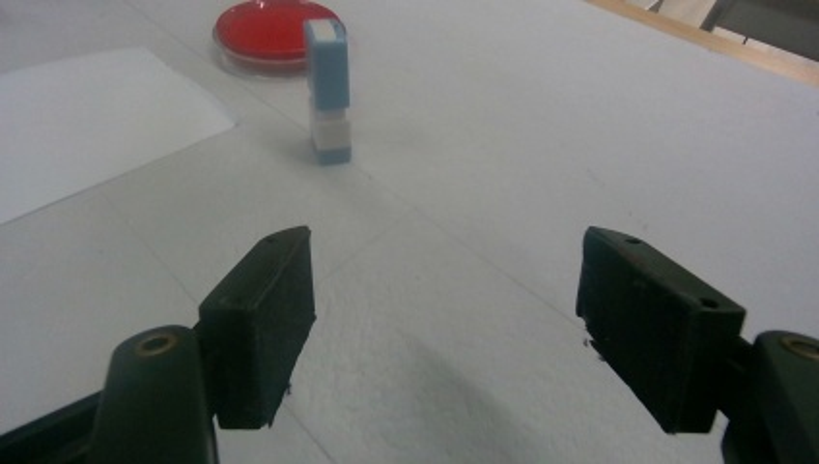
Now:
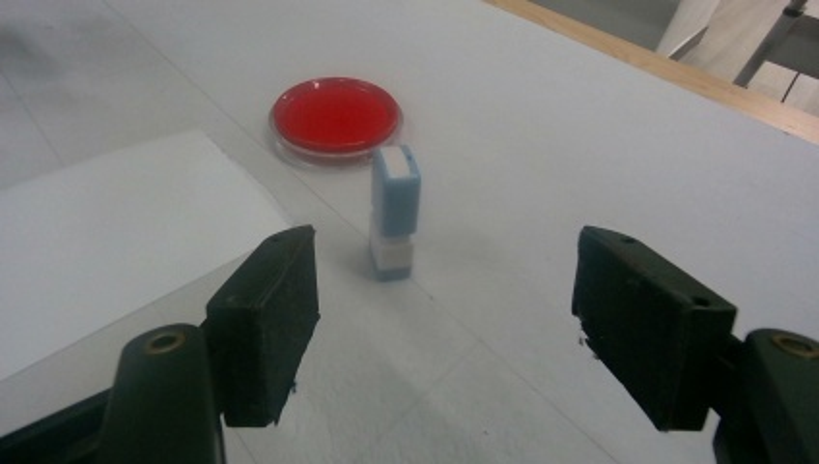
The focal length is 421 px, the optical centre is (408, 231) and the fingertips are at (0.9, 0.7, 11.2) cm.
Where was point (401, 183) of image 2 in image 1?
[328, 46]
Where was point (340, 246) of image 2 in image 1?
[284, 139]
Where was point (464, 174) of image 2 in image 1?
[406, 82]
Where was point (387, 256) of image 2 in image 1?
[324, 133]
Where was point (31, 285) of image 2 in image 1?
out of view
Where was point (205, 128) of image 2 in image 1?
[149, 45]
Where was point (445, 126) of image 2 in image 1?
[389, 44]
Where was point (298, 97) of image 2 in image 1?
[241, 13]
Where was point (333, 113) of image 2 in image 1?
[276, 26]
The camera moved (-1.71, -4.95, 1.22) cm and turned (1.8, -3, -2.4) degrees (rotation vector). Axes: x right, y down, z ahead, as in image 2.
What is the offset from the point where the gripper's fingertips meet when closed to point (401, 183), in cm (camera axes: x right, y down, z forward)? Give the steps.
Same point in image 1: (328, 46)
Lens distortion: small
With the camera's turn undone = (328, 46) rotated by (-1.8, 3, 2.4) degrees = (359, 60)
Disparity in y = 60 - 183 = -123 px
Pixels from centre = 60 - 231 = -171 px
Depth = (focal length * move down - pixels from centre * move ahead) / disparity = (421 * (-4.95) - (-171) * 1.22) / (-123) = (-2083.95 - (-208.62)) / (-123) = -1875.33 / (-123) = 15.2 cm
Right of the camera = (x - centre x) * depth / focal length = (401 - 408) * 15.2 / 421 = -0.3 cm
Down from the camera = (y - centre y) * depth / focal length = (183 - 231) * 15.2 / 421 = -1.7 cm
From the fingertips = (right, down, depth) - fingertips = (-0.3, -1.7, 15.2) - (0.9, 0.7, 11.2) = (-1.2, -2.4, 4.0) cm
Between the fingers? no
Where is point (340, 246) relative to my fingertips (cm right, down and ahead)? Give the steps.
Same point in image 1: (284, 139)
Lens distortion: small
With the camera's turn undone = (284, 139) rotated by (-1.8, 3, 2.4) degrees = (312, 149)
Disparity in y = 149 - 246 = -97 px
Pixels from centre = 149 - 231 = -82 px
Depth = (focal length * move down - pixels from centre * move ahead) / disparity = (421 * (-4.95) - (-82) * 1.22) / (-97) = (-2083.95 - (-100.04)) / (-97) = -1983.91 / (-97) = 20.5 cm
Right of the camera = (x - centre x) * depth / focal length = (340 - 408) * 20.5 / 421 = -3.3 cm
Down from the camera = (y - centre y) * depth / focal length = (246 - 231) * 20.5 / 421 = 0.7 cm
From the fingertips = (right, down, depth) - fingertips = (-3.3, 0.7, 20.5) - (0.9, 0.7, 11.2) = (-4.2, 0.0, 9.3) cm
Between the fingers? no
